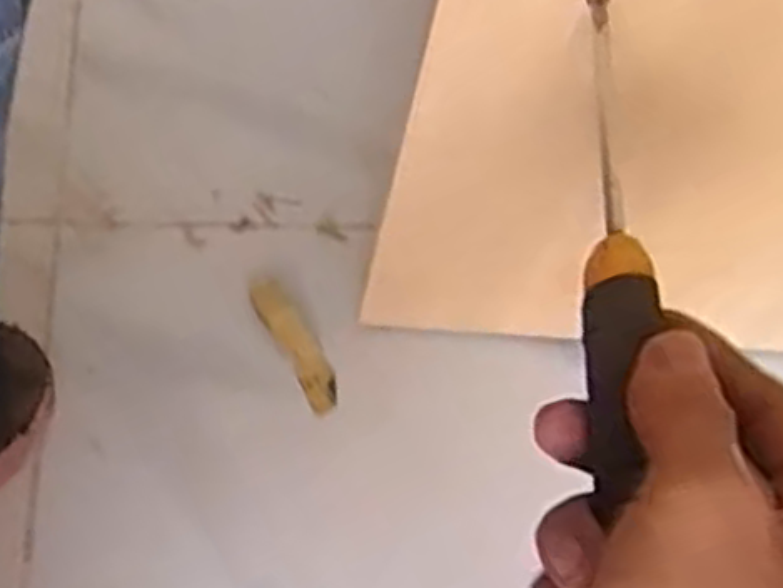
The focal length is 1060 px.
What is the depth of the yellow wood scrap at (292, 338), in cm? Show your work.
Edge pixels: (259, 278), (335, 408)
Physical size ≈ 9.0 cm
Size in pixels = √((335 − 259)² + (408 − 278)²) = 151 px
Distance from the camera = focal length × physical size / size in pixels = 1060 × 9.0 / 151 = 63.2 cm
